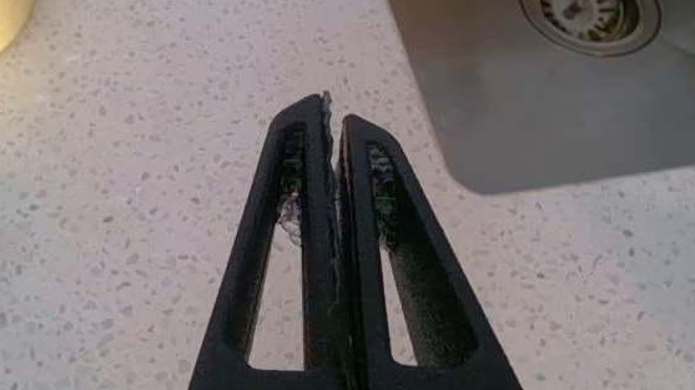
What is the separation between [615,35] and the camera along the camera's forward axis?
0.656 metres

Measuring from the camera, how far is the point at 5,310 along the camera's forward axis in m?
0.282

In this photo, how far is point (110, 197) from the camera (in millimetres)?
310

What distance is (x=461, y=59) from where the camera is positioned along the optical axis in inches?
24.68

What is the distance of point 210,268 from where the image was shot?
0.978 ft

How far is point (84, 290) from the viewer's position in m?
0.289

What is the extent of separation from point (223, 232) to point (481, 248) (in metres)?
0.095

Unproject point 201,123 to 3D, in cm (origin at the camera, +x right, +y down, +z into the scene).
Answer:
(-6.0, -2.9, 33.0)

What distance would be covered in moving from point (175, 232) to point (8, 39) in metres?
0.119

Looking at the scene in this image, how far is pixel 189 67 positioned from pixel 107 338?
0.124 metres

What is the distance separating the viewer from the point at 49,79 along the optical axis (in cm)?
33.6

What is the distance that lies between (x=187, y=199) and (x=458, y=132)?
31.3 centimetres

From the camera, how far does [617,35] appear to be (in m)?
0.656

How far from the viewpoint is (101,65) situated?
0.341 metres

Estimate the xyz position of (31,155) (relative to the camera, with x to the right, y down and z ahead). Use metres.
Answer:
(-0.128, -0.016, 0.317)

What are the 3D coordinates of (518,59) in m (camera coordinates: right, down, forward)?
(0.127, -0.104, 0.632)
